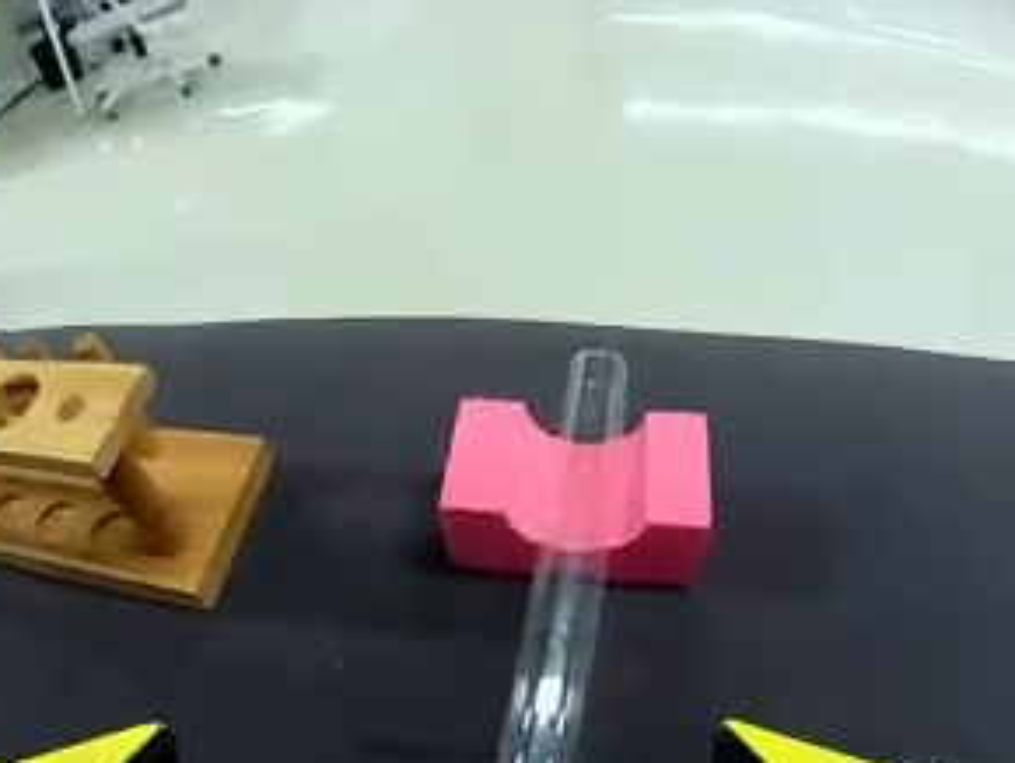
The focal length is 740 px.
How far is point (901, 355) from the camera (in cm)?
28.0
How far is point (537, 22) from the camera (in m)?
2.632
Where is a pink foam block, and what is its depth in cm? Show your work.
Position in the image: (645, 516)
Opposite edges: (444, 483), (709, 502)
Apparent span = sqrt((709 - 444)**2 + (502 - 483)**2) = 266 px
Actual span ~ 7.8 cm
Distance from the camera = focal length * actual span / apparent span = 740 * 7.8 / 266 = 21.7 cm
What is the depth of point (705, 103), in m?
2.100
